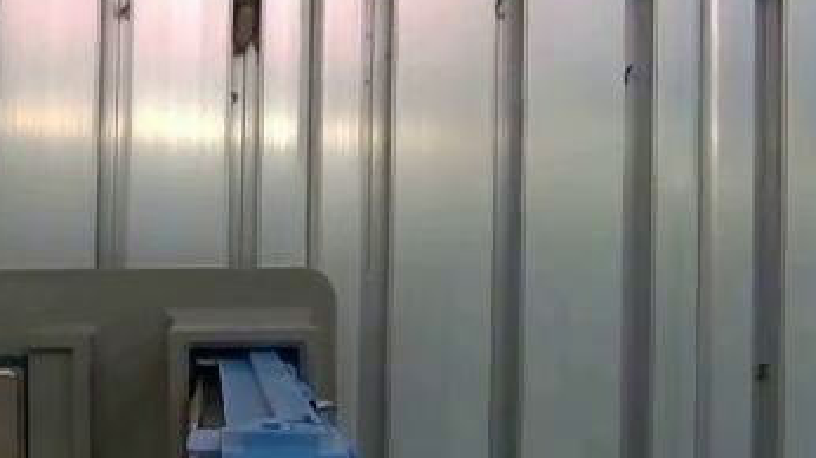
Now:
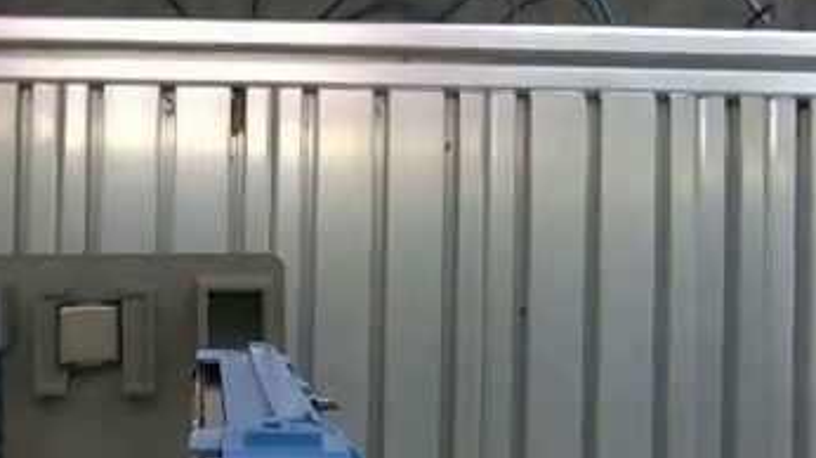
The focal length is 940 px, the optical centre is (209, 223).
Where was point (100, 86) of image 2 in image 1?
out of view
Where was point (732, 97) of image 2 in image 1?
out of view
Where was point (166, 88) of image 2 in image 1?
out of view
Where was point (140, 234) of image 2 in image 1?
[66, 237]
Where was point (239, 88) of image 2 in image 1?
out of view
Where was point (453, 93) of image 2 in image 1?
out of view
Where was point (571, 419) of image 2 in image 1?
out of view
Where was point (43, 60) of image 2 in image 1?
out of view
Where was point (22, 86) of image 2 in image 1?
out of view
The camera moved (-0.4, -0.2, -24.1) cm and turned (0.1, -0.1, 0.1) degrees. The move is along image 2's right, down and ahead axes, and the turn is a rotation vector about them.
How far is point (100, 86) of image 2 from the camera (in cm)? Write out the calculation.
Match in image 1: out of view, so can't triangulate
Depth by eye ~ 53.1 cm
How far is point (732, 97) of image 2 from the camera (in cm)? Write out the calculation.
Match in image 1: out of view, so can't triangulate
Depth by eye ~ 52.8 cm
